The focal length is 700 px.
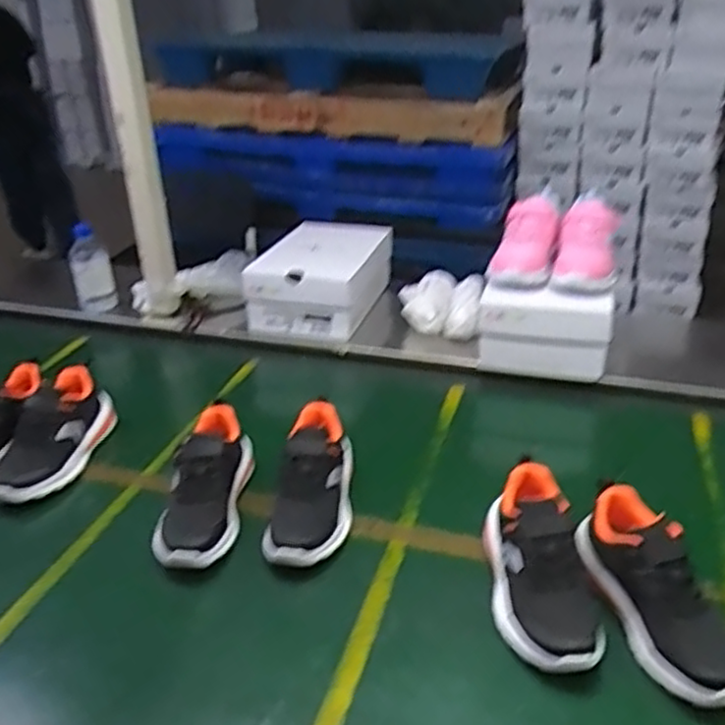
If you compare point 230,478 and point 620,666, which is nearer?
point 620,666

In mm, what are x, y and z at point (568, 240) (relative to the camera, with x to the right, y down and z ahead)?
(331, -196, 1128)

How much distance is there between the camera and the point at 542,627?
2.149 ft

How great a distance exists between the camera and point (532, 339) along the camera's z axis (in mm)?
1061

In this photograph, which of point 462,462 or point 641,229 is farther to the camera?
point 641,229

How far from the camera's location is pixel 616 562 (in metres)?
0.684

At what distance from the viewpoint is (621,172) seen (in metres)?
2.360

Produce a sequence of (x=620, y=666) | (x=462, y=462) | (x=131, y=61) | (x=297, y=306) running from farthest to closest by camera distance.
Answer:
(x=131, y=61) > (x=297, y=306) > (x=462, y=462) > (x=620, y=666)

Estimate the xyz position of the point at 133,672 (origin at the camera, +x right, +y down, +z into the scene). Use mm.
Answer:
(-223, 302, 684)

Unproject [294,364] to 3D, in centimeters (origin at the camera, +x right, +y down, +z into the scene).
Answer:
(-12.2, 0.4, 125.3)

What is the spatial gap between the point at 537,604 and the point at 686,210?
1995 millimetres

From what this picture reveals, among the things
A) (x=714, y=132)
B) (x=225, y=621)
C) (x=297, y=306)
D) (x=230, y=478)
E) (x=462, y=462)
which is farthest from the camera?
(x=714, y=132)

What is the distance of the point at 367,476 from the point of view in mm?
1283

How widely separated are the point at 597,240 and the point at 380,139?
1328mm

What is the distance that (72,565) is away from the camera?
793mm

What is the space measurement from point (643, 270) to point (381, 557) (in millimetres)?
1950

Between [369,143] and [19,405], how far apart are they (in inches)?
65.45

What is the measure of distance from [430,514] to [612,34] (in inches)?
77.04

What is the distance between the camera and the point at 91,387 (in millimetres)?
994

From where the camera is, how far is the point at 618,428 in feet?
3.816

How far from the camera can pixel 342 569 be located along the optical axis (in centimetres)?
79.1

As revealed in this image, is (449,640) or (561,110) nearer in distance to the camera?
(449,640)

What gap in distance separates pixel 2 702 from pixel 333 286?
2.407ft
